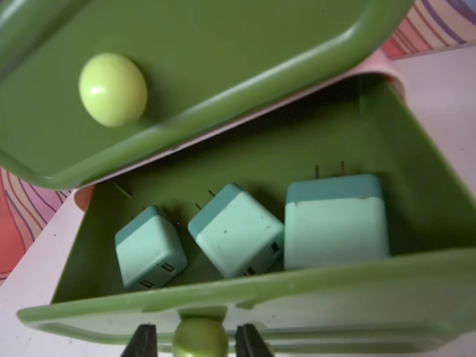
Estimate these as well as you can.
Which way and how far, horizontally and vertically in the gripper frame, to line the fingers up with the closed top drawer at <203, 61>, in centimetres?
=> The in-plane displacement from the gripper axis to the closed top drawer at <203, 61> amounts to 0.1 cm left and 9.1 cm up.
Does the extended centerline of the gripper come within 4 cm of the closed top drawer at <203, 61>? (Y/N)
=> N
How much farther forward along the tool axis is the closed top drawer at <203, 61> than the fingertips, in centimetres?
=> The closed top drawer at <203, 61> is 3.6 cm ahead.
